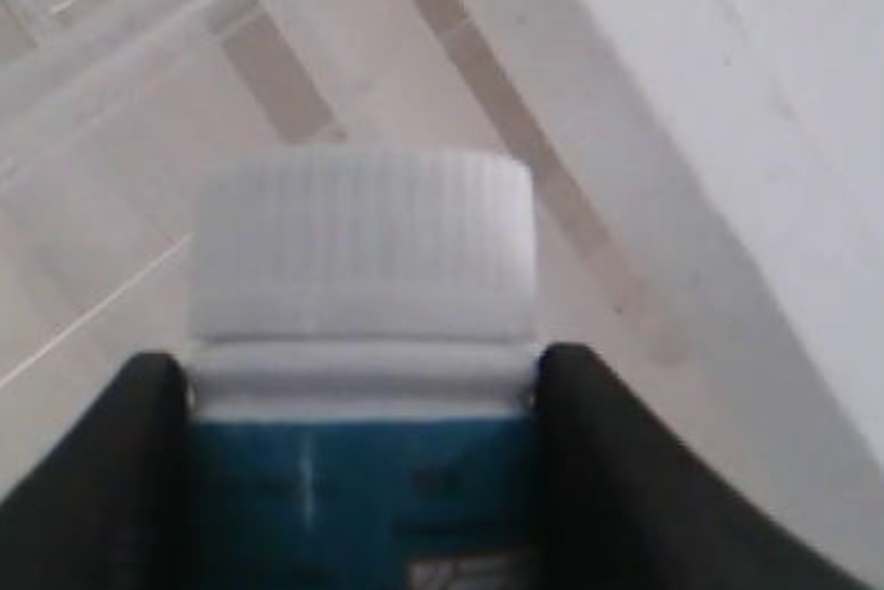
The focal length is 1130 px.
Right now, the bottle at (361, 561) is 1.0 inches from the gripper tips.
